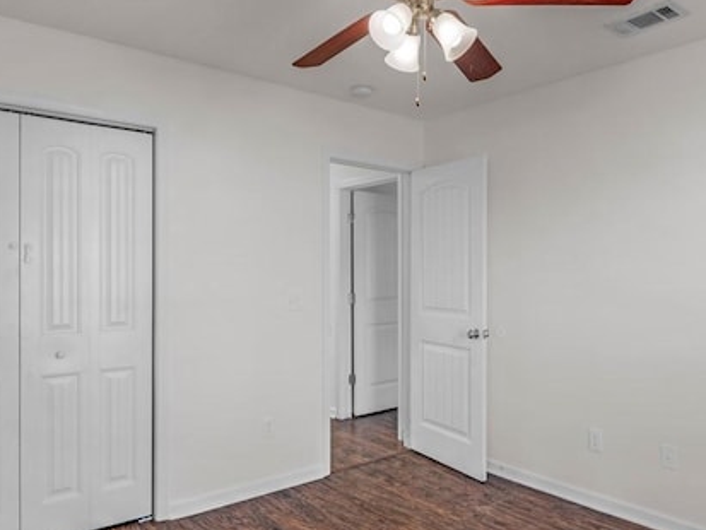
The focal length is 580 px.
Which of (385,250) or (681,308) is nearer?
(681,308)

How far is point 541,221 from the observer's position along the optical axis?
3511 mm

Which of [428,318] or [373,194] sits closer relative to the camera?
[428,318]

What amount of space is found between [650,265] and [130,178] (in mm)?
2769

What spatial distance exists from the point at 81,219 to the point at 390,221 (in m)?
3.13

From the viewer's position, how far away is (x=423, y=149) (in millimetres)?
4353

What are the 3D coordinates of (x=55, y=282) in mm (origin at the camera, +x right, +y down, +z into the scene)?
(-1431, 90, 2875)

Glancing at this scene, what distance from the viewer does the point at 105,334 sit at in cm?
301

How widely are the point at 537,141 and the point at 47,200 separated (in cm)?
273

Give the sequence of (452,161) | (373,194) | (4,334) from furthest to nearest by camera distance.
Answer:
(373,194), (452,161), (4,334)

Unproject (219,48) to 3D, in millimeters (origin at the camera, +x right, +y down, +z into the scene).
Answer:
(-677, -1107, 3035)

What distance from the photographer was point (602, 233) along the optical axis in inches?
125

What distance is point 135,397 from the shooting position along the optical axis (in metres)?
3.09

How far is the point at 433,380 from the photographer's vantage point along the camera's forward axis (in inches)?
159

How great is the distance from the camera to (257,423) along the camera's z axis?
136 inches

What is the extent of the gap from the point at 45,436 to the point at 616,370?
2951 mm

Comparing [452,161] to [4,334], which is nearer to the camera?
[4,334]

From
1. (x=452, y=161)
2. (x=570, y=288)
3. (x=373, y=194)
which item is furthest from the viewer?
(x=373, y=194)

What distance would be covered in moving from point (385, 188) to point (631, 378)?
306cm

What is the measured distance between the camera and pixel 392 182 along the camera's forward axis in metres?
5.04

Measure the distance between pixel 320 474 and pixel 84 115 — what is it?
2.48 metres

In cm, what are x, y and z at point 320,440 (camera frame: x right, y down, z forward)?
(-20, 114, 373)

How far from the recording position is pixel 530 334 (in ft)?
11.6
